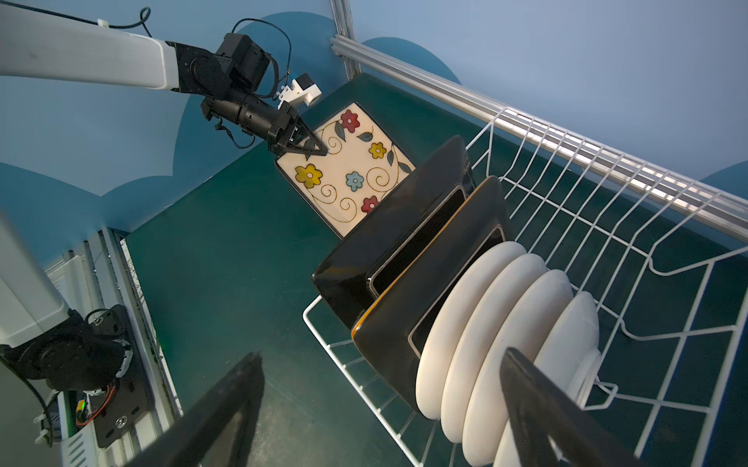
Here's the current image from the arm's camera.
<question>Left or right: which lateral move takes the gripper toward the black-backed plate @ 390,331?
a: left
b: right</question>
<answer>b</answer>
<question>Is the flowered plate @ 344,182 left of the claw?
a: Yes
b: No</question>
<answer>a</answer>
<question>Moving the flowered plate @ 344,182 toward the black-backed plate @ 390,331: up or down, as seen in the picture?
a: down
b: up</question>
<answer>a</answer>
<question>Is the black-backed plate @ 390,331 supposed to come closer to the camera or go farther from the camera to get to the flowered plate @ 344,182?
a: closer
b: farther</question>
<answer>b</answer>
